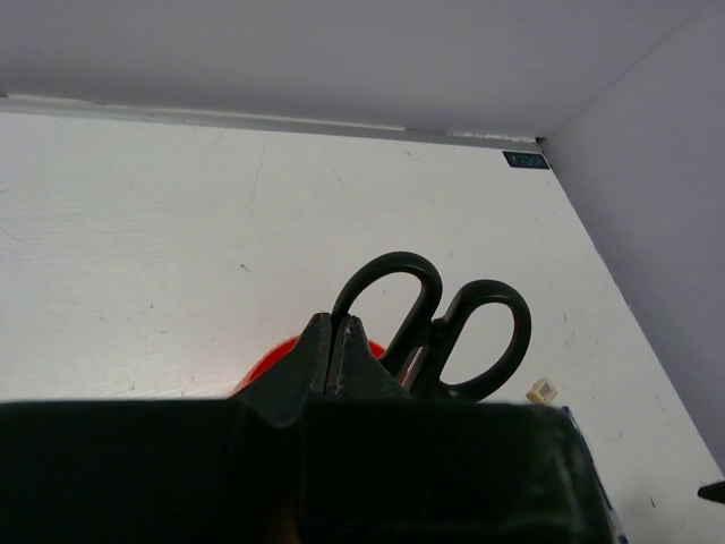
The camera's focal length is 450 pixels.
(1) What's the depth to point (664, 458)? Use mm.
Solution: 570 millimetres.
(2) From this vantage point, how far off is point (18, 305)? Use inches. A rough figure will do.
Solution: 13 inches.
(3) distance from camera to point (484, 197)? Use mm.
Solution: 644 millimetres.
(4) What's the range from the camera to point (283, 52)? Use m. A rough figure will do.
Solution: 0.47 metres.
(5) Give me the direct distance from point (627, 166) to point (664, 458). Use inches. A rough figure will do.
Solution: 18 inches.
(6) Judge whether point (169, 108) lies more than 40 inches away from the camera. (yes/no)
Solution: No.
